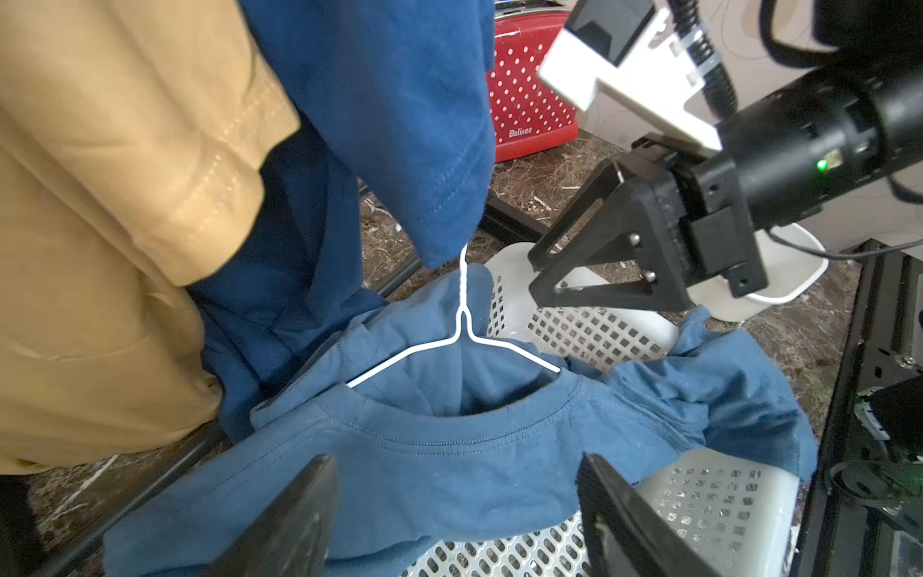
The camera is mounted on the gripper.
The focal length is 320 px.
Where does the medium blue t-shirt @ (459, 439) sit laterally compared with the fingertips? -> right by 0.1 cm
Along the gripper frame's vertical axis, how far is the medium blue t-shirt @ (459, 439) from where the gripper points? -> down by 10.3 cm
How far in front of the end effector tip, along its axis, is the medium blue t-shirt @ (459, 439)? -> 9.5 cm
